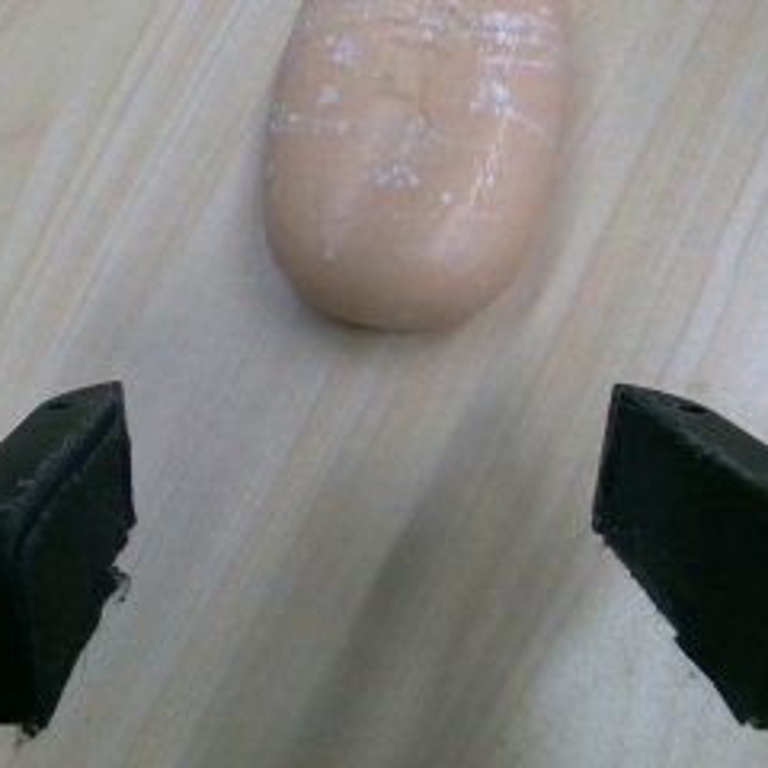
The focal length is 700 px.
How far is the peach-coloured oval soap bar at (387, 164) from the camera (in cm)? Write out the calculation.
Actual size ≈ 5.4 cm
Edges: (267, 164), (552, 164)
Apparent size = 552 - 267 = 285 px
Depth = focal length × actual size / apparent size = 700 × 5.4 / 285 = 13.3 cm
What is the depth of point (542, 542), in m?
0.138
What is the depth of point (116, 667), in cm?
14.7
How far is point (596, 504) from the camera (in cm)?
9.8
